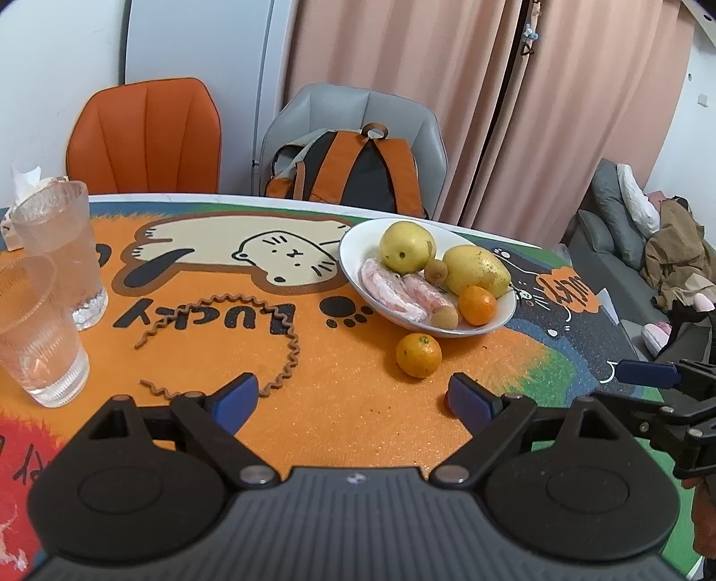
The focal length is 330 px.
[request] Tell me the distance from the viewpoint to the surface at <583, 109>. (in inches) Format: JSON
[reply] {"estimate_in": 51.2}
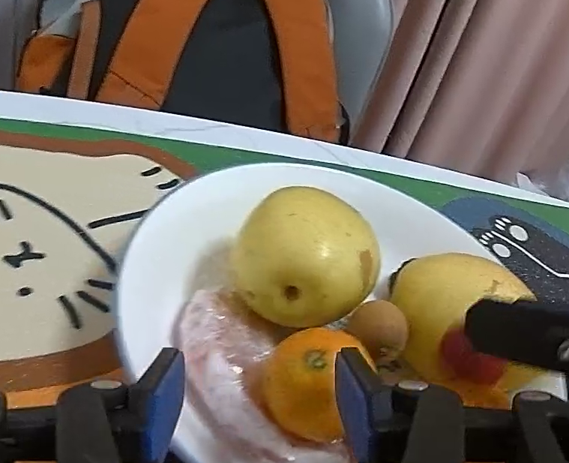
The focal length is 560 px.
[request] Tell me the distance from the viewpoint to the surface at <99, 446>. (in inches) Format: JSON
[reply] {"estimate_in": 3.1}
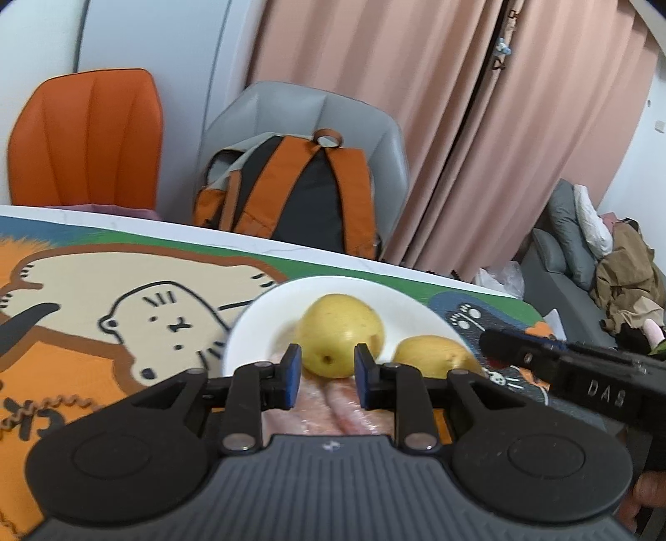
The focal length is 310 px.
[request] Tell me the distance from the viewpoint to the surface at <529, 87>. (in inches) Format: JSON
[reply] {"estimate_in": 43.4}
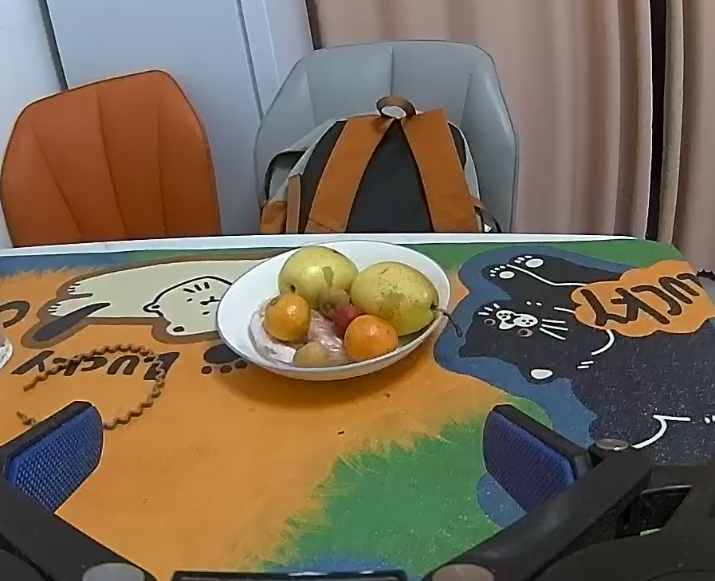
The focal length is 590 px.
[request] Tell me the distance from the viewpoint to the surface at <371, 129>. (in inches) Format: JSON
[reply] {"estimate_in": 38.4}
